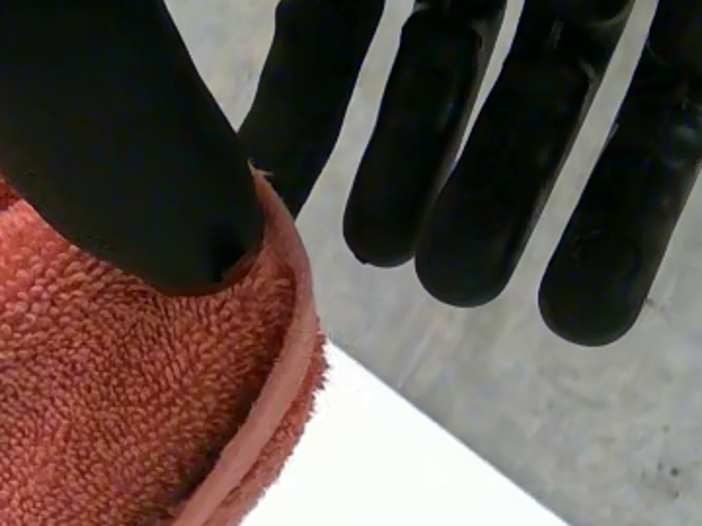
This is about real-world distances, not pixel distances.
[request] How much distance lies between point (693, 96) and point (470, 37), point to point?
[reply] A string stretched from point (693, 96) to point (470, 37) would measure 0.04 m.
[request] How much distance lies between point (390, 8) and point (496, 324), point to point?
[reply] A string stretched from point (390, 8) to point (496, 324) would measure 0.27 m.
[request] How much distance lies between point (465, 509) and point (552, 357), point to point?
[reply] A string stretched from point (465, 509) to point (552, 357) would measure 0.13 m.
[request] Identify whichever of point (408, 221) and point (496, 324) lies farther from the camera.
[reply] Comparing point (496, 324) and point (408, 221), the more distant object is point (496, 324).
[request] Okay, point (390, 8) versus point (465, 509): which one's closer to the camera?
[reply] Between point (390, 8) and point (465, 509), the one more in the foreground is point (465, 509).
